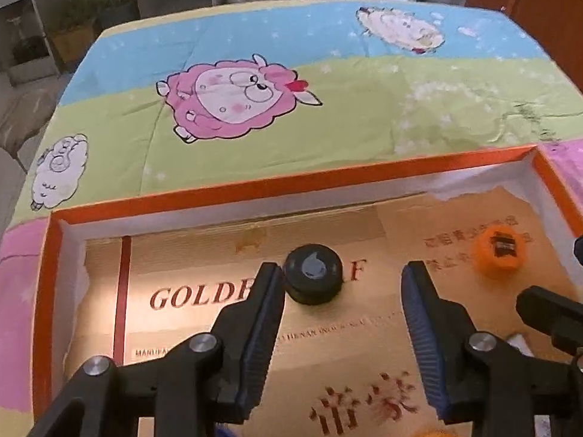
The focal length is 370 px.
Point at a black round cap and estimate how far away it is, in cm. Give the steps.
Pixel: (313, 274)
Edge pixels: (312, 244), (312, 304)
Span in the image = 304 - 244 = 60 px
Real span ≈ 3.0 cm
Depth = focal length * real span / span in the image = 370 * 3.0 / 60 = 18.5 cm
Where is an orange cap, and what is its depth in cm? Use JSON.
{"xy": [499, 251], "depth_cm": 18.5}
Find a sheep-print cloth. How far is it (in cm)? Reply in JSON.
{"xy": [290, 82], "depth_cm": 29.4}
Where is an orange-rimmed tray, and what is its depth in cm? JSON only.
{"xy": [290, 185], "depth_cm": 18.9}
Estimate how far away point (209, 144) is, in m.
0.241
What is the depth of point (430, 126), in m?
0.271
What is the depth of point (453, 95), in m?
0.303
